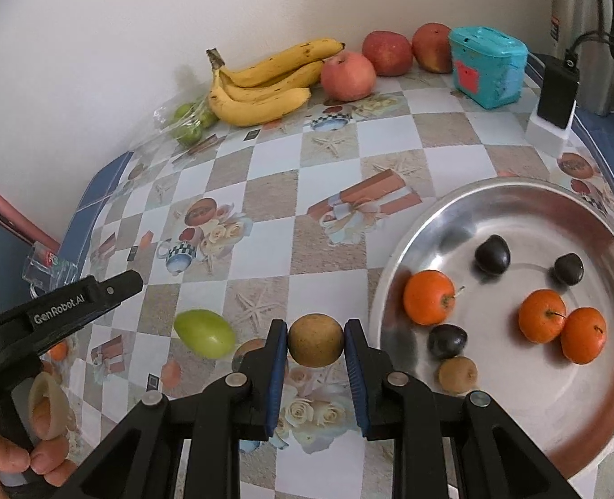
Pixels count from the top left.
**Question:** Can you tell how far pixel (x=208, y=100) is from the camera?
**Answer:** About 37.3 cm.

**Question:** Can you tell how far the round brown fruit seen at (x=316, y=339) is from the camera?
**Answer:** About 11.0 cm.

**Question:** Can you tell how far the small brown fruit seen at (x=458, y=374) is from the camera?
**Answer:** About 13.6 cm.

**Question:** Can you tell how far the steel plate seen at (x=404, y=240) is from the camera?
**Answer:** About 17.9 cm.

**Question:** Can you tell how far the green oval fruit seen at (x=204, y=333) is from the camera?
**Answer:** About 20.0 cm.

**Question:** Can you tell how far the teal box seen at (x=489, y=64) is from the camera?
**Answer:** About 19.2 cm.

